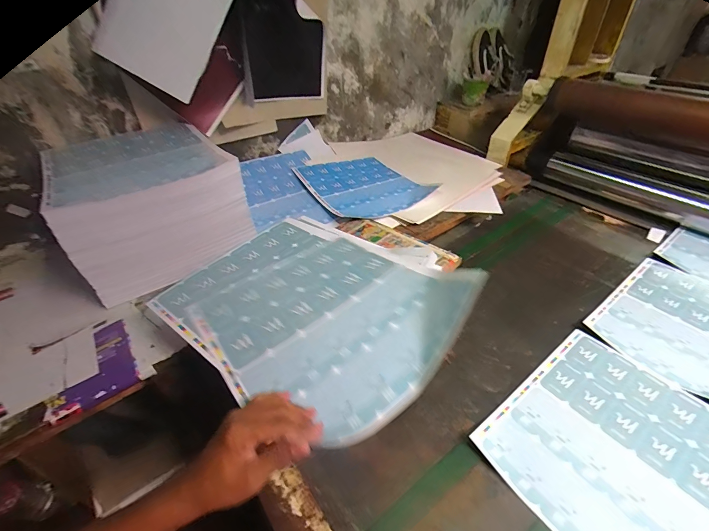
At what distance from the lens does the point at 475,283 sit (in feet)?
1.48

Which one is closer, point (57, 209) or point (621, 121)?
point (57, 209)

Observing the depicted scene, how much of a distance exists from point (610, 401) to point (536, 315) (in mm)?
213

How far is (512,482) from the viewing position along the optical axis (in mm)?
535

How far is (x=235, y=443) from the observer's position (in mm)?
336

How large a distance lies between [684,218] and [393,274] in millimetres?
1035

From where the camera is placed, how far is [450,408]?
0.63m

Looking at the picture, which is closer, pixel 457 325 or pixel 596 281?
pixel 457 325

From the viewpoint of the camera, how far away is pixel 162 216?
0.71 meters

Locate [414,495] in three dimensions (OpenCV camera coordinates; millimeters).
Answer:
(95, 365, 530)

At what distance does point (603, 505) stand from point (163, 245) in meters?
0.94

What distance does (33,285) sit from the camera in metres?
0.85

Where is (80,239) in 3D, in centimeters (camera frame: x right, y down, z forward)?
(-54.2, -5.2, 65.8)

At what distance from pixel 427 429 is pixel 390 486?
114 millimetres

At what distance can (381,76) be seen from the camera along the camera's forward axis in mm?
1291

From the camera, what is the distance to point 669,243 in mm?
969

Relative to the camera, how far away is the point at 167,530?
32.9cm

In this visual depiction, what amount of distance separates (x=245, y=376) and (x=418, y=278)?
0.31 metres

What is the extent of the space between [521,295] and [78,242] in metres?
0.98

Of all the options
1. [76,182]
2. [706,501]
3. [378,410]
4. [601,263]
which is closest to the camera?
[378,410]

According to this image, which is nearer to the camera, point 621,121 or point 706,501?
point 706,501

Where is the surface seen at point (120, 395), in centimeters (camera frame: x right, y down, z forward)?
(-45.4, 25.1, 64.5)

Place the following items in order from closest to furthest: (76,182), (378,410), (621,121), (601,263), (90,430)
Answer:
(378,410)
(76,182)
(601,263)
(90,430)
(621,121)
